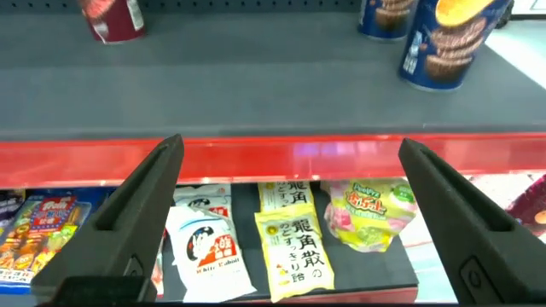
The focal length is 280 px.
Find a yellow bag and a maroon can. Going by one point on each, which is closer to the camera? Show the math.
Yellow bag: at (300, 273), depth: about 46.6 cm
Maroon can: at (113, 15), depth: about 29.2 cm
Depths: 29.2 < 46.6
Closer to the camera: maroon can
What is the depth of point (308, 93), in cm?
24.4
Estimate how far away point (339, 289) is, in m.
0.466
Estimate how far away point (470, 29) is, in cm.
21.4
